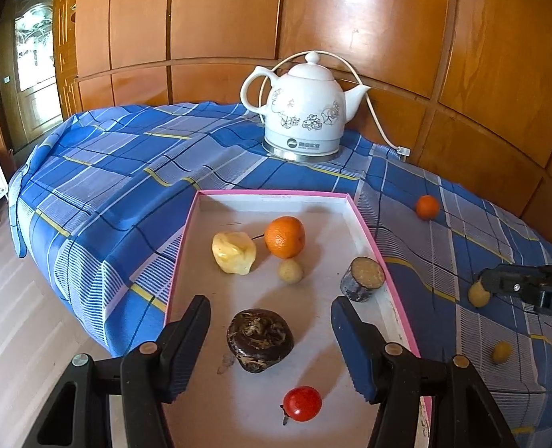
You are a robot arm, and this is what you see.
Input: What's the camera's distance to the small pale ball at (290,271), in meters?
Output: Around 0.213 meters.
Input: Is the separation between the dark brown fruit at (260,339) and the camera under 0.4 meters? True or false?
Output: true
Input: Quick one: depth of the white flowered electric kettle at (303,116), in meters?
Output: Its depth is about 0.372 meters.
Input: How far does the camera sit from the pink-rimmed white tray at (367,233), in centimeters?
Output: 24.8 centimeters from the camera.
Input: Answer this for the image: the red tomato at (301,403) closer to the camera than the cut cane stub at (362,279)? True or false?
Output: true
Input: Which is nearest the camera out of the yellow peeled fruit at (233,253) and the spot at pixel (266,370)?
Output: The spot at pixel (266,370) is the nearer one.
